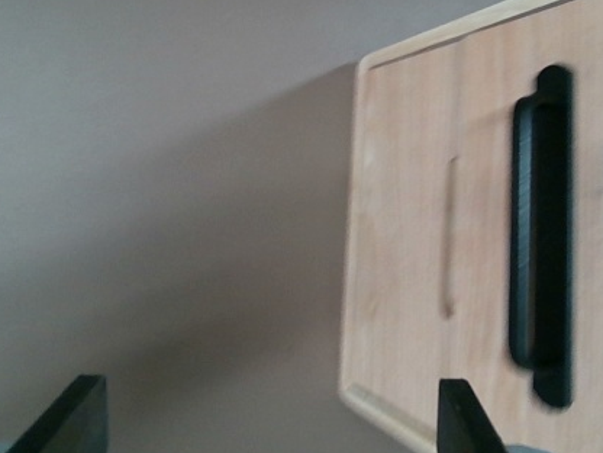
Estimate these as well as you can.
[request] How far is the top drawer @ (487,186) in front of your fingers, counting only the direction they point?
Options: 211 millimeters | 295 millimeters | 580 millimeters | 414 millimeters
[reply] 211 millimeters
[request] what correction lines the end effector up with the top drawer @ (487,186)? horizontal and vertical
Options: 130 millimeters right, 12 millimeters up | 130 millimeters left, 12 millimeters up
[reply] 130 millimeters right, 12 millimeters up
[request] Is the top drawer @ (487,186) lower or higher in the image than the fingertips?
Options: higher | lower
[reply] higher
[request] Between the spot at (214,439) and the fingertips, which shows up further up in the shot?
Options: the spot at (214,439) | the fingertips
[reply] the fingertips
